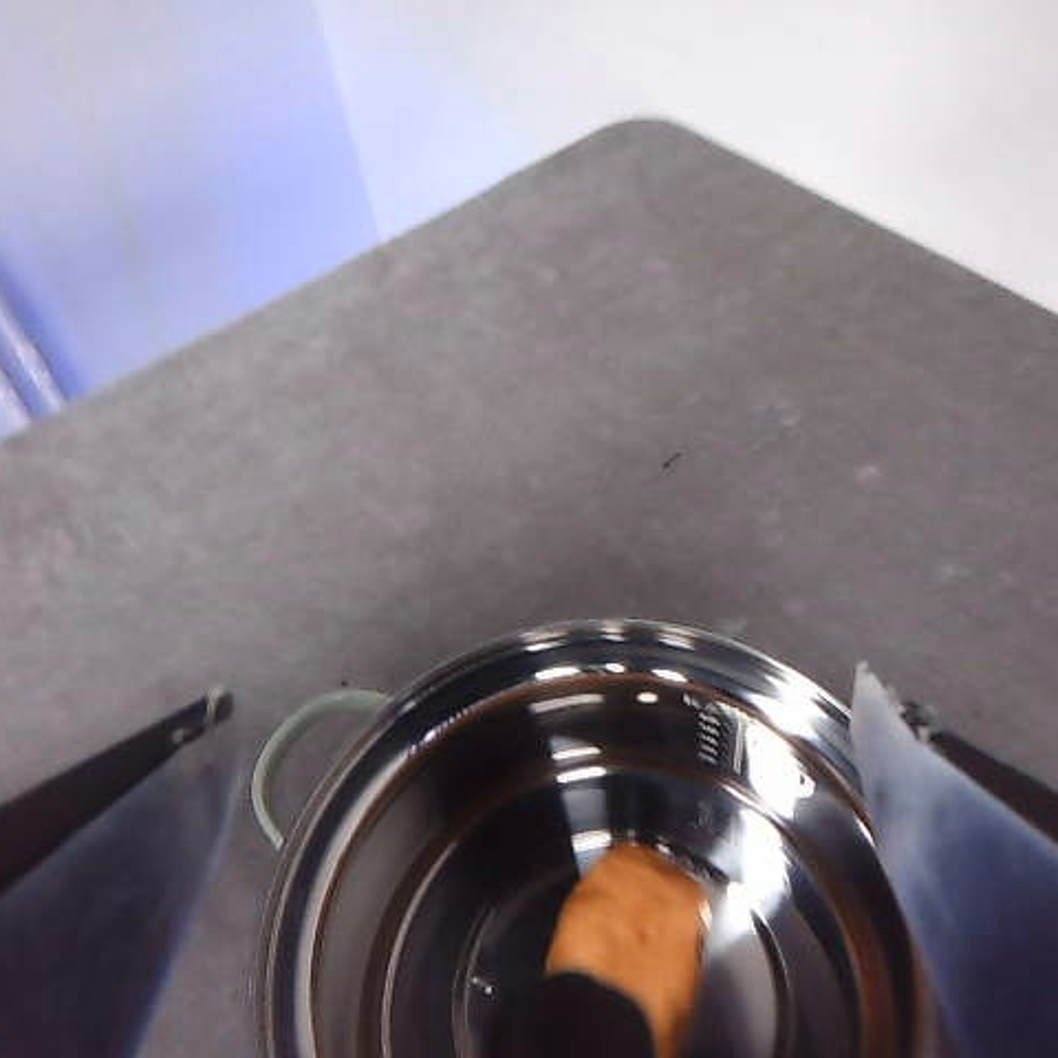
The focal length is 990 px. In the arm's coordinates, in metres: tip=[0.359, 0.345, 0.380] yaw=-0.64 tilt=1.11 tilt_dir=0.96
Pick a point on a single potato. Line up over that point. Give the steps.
Single potato: pixel (629, 937)
Going straight down, the gripper lands: below the image
Gap right in the image ≈ 0.017 m
Gap up in the image ≈ 0.060 m
Image right, in the arm's axes = (cos(yaw), sin(yaw)) = (cos(-0.64), sin(-0.64)) = (0.802, -0.597)
Image up, in the arm's axes = (-sin(yaw), cos(yaw)) = (0.597, 0.802)
Move = gap right · image right + gap up · image up = 0.017 · (0.802, -0.597) + 0.060 · (0.597, 0.802) = (0.049, 0.038) m
Target = tip + move = (0.359, 0.345) + (0.049, 0.038) = (0.408, 0.383) m
Length of the move = √(0.049² + 0.038²) = 0.062 m
Already lined up (within 0.02 m)? 0.062 ≥ 0.02, so no
